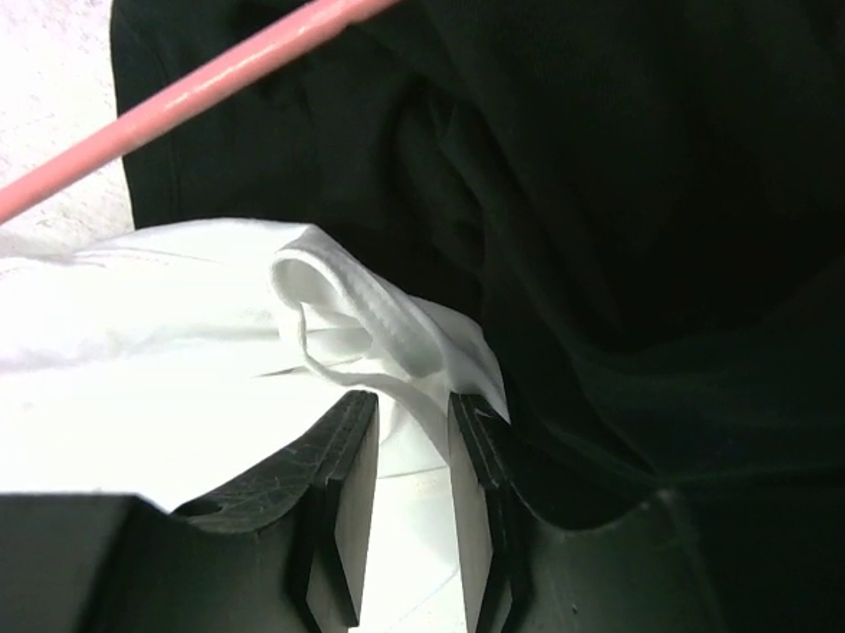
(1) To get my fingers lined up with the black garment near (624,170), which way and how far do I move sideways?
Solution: The arm's lateral step to align the jaws with the black garment is 38 mm to the right.
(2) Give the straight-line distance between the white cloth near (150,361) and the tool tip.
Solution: The straight-line distance between the gripper tips and the white cloth is 100 mm.
